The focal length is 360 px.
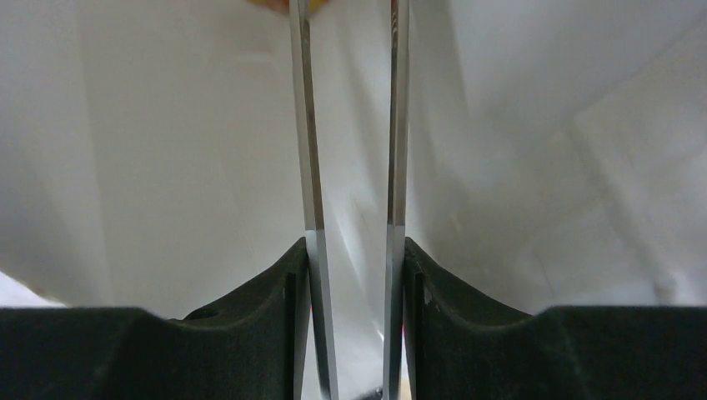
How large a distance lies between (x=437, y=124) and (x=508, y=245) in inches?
2.60

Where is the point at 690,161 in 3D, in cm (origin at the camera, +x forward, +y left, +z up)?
(10.8, -10.0, 1.3)

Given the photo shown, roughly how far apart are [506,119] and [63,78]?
0.646ft

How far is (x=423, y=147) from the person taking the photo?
18.5cm

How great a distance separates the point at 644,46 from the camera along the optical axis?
10.7cm

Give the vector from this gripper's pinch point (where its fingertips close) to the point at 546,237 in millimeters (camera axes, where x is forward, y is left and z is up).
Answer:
(1, -80, 2)

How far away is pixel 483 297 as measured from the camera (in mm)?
86

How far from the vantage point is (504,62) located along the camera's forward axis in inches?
5.52

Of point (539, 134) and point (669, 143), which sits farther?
point (539, 134)

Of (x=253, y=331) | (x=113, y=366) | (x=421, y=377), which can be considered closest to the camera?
(x=113, y=366)

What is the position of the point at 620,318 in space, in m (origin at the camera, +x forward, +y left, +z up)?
(0.034, -0.025, -0.011)

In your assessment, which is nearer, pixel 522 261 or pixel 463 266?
pixel 522 261

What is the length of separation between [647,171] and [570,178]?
0.079 ft

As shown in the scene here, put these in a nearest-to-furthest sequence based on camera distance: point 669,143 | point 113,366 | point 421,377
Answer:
point 113,366
point 421,377
point 669,143

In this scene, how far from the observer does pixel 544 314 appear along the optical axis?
3.8 cm

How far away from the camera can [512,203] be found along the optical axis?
0.157 meters

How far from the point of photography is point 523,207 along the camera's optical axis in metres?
0.154

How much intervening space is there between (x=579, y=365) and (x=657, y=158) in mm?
115

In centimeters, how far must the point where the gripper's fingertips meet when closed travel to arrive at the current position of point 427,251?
7.2

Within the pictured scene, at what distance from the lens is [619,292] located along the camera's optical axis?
13.1 centimetres

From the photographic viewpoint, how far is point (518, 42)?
13.4 centimetres

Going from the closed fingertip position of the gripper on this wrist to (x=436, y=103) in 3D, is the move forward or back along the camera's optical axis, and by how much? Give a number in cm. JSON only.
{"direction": "forward", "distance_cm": 2.1}

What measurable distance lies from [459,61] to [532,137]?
0.149 ft

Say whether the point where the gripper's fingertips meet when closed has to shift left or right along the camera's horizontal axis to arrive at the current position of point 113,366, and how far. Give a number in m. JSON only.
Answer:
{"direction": "left", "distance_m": 0.020}

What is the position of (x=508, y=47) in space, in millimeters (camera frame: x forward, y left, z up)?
(137, -57, 60)

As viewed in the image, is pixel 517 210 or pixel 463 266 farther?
pixel 463 266

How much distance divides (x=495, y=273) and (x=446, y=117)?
7.9 centimetres
